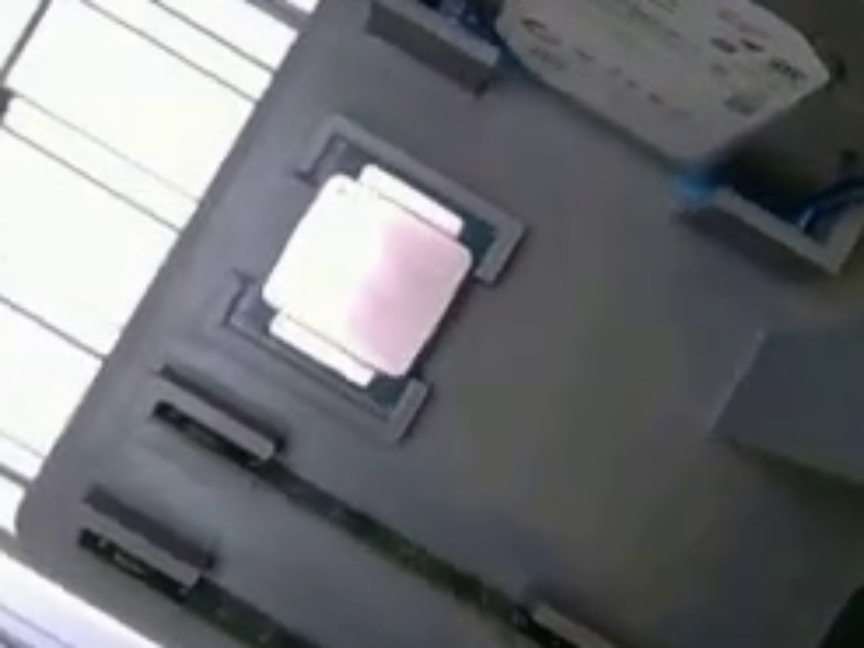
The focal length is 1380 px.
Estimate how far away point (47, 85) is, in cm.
36.4
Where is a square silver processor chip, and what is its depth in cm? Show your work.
Position in the image: (362, 288)
Opposite edges: (319, 363), (416, 193)
Apparent span = √((416 − 319)² + (363 − 193)²) = 196 px
Physical span ≈ 4.9 cm
Depth = focal length × physical span / apparent span = 1380 × 4.9 / 196 = 34.5 cm
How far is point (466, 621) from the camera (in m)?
0.36
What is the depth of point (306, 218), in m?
0.34
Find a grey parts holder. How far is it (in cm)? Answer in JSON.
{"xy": [547, 450], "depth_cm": 35.6}
